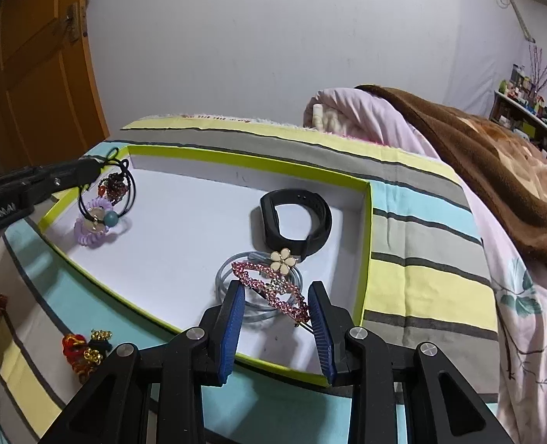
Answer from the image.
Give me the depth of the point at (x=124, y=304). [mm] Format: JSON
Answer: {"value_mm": 137}
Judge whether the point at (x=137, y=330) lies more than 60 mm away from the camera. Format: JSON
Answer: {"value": true}
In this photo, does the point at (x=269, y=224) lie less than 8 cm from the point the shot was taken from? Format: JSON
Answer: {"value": false}
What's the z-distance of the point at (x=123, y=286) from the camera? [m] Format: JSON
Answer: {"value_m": 0.146}
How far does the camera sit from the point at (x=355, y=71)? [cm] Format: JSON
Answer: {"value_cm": 106.6}
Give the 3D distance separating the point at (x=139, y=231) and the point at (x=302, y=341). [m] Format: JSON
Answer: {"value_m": 0.159}
